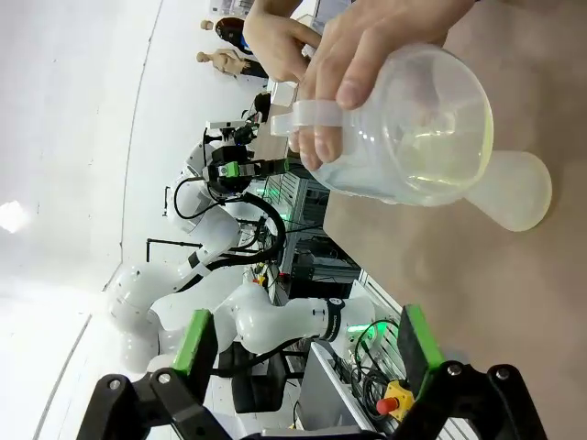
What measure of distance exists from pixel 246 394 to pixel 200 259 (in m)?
1.911

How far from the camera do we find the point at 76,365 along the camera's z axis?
2.212 m

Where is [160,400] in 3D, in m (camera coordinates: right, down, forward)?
(-0.044, 0.056, 0.091)

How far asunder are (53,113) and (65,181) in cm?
95.8

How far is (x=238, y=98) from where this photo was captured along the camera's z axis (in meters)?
4.088

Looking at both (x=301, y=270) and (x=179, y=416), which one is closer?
(x=179, y=416)

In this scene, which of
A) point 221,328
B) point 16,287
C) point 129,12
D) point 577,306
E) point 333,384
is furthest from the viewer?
point 129,12

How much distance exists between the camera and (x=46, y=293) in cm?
316.0

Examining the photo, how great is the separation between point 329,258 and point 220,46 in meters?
3.180

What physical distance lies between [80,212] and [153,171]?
120.7cm

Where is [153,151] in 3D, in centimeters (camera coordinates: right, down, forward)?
(-183.2, -95.8, 397.5)

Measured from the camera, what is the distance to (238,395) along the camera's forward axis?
7.397 feet

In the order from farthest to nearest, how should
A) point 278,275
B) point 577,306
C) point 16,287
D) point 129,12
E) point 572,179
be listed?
point 129,12 → point 16,287 → point 278,275 → point 572,179 → point 577,306

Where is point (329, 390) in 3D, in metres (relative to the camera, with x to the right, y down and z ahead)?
(0.111, 0.528, 0.978)

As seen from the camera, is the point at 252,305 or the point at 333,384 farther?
the point at 333,384

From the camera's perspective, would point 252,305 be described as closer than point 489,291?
No

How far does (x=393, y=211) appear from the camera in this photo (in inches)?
26.44

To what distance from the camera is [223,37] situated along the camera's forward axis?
3.457 metres

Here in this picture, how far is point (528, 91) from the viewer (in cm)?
35.6

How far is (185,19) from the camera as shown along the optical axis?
3.557 meters

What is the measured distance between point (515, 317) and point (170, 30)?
454.4 centimetres

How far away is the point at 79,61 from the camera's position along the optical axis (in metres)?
3.315

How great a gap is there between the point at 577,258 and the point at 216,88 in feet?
14.174
